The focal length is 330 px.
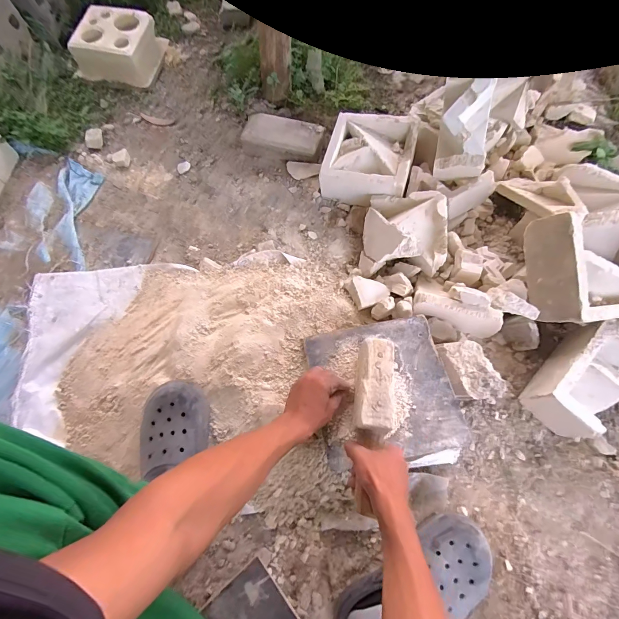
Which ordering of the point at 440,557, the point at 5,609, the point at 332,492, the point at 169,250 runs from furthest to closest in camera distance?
1. the point at 169,250
2. the point at 332,492
3. the point at 440,557
4. the point at 5,609

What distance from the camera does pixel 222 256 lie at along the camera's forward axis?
0.797m

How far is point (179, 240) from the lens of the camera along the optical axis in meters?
0.817

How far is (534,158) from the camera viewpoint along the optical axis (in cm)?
84.2

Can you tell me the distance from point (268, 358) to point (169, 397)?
18.5 cm

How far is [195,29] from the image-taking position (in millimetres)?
1156

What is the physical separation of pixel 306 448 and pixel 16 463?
0.446 m

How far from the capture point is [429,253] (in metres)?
0.710

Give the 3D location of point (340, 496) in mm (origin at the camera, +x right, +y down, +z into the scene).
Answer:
(53, 331, 590)

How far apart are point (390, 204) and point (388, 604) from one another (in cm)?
69.7

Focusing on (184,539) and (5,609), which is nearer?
(5,609)

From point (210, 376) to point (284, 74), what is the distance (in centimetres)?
83.5

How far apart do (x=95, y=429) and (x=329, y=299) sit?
1.680 feet

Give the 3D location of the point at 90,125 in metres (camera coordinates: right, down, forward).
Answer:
(-0.647, -0.540, 0.958)

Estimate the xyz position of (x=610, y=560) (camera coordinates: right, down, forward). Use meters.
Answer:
(0.501, 0.419, 0.572)

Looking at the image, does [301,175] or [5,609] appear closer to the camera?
[5,609]

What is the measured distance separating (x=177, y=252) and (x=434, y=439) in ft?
2.241

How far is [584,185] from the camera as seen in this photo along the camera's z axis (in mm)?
776

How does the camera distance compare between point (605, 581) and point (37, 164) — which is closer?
point (605, 581)

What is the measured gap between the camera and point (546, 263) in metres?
0.643

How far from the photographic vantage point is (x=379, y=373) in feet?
1.670

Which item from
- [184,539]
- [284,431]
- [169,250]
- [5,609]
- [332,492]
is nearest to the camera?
[5,609]

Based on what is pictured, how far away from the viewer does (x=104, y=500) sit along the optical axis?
29.2cm
